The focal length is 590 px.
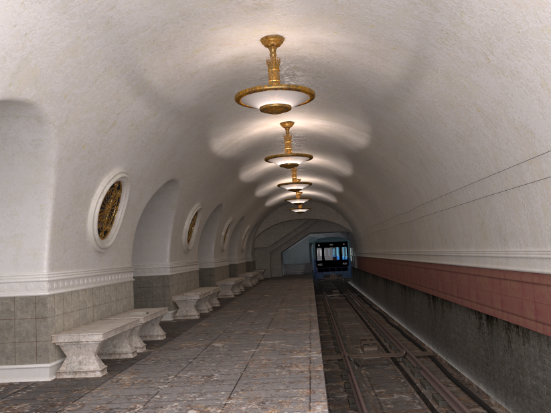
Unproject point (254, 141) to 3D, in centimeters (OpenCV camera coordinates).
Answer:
(-48, -147, 1346)

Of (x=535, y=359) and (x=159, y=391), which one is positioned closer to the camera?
(x=159, y=391)

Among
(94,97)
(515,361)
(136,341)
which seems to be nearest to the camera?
(94,97)

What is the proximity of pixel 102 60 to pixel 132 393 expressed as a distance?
339cm

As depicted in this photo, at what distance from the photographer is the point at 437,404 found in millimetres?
8729

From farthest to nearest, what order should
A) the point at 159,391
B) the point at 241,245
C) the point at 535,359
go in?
the point at 241,245 > the point at 535,359 > the point at 159,391

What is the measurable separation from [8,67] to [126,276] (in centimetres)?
535

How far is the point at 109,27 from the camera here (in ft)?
18.7

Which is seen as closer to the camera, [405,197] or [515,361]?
[515,361]

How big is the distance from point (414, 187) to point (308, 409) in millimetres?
7791

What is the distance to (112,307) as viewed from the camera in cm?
906

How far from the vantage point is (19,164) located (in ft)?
21.8

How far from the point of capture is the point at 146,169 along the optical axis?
31.7 feet

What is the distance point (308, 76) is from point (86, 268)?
4273 mm

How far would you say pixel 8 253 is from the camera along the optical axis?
6954 mm

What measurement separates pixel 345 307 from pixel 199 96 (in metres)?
18.1

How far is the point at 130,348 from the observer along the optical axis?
8149mm

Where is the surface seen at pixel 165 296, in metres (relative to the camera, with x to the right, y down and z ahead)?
(-2.38, 1.95, 12.84)

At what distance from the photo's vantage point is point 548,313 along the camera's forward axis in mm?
6353

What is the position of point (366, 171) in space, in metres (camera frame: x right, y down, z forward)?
(2.34, -0.91, 15.25)

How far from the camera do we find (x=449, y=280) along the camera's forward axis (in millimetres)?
10856

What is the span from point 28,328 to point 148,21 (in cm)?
373

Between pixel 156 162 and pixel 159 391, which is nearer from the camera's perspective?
pixel 159 391
